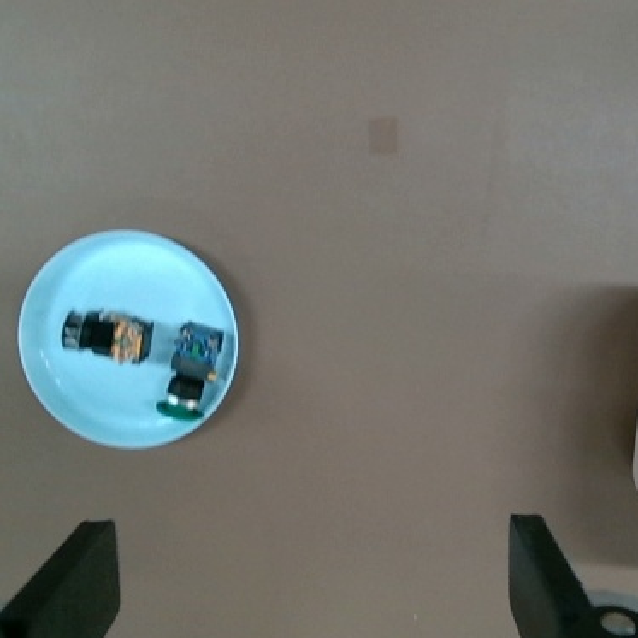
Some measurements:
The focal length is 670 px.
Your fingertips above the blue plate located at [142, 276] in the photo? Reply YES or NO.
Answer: NO.
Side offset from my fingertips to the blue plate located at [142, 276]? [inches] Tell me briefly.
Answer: Probably 6.9 inches to the left.
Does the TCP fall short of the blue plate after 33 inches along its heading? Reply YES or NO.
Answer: NO
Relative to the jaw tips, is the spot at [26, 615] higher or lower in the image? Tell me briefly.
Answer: In the image, the spot at [26, 615] appears lower than the jaw tips.
